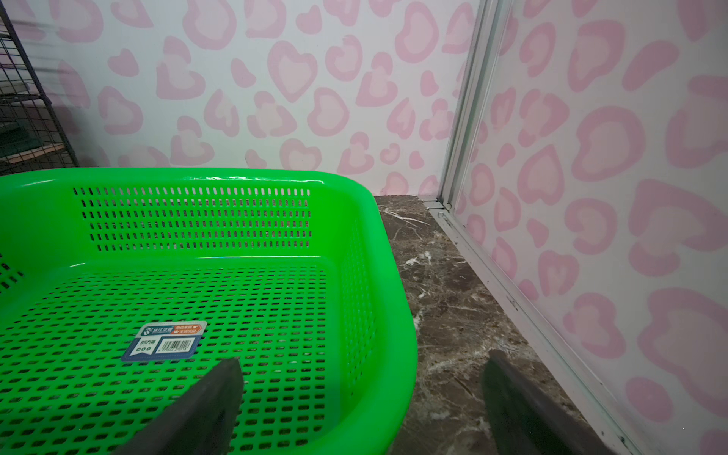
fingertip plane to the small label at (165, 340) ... 92 millimeters
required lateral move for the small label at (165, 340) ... left
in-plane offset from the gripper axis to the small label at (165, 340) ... left 170 millimeters / down 92 millimeters
